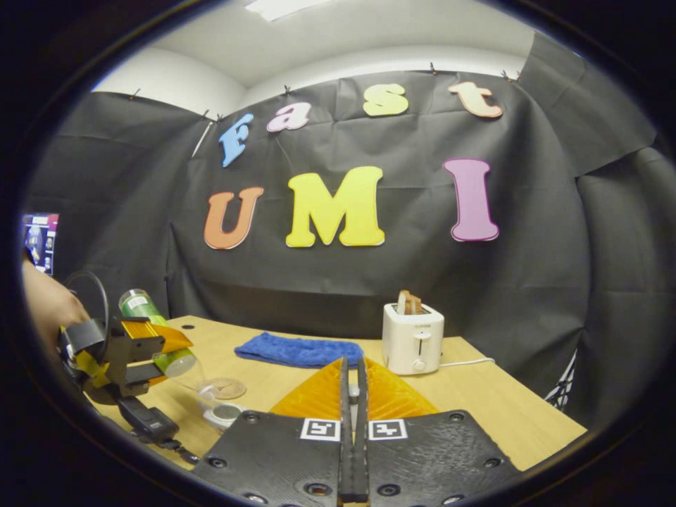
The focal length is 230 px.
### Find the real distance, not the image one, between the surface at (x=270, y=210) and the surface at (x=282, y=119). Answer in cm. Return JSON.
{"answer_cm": 58.7}

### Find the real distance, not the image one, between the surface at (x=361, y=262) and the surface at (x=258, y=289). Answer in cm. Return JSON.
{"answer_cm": 40.0}

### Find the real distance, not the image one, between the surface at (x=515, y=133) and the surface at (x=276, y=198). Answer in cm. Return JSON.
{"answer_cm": 96.4}

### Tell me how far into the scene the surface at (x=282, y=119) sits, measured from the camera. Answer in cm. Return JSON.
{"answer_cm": 92.5}

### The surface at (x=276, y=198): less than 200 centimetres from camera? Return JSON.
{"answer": true}

